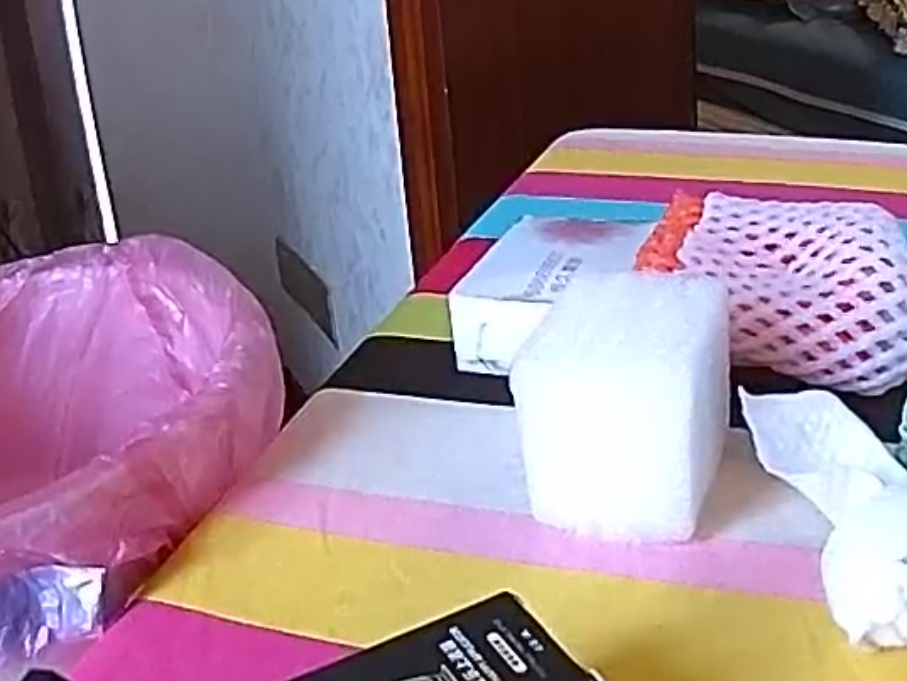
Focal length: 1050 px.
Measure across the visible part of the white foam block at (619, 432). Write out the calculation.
Actual span ≈ 8.3 cm
Edges: (619, 274), (619, 539)
Span in the image = 539 - 274 = 265 px
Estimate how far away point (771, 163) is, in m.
0.618
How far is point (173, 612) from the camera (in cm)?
30.4
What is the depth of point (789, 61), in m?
1.657
